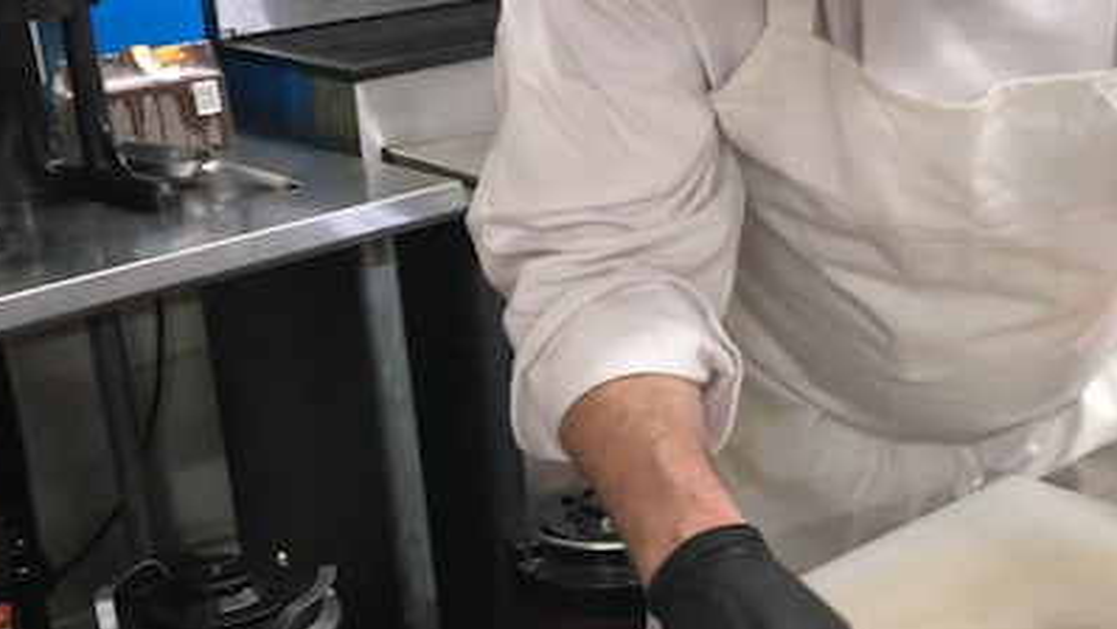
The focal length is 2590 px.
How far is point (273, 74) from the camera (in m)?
2.254
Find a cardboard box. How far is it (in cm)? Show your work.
Position in the image: (158, 96)
Endpoints: (51, 91), (225, 99)
Size in pixels = √((225 − 51)² + (99 − 91)²) = 174 px
Real size ≈ 14.8 cm
Distance from the camera = focal length × real size ÷ size in pixels = 2590 × 14.8 ÷ 174 = 220.3 cm
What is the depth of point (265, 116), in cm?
228.3
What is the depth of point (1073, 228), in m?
1.567
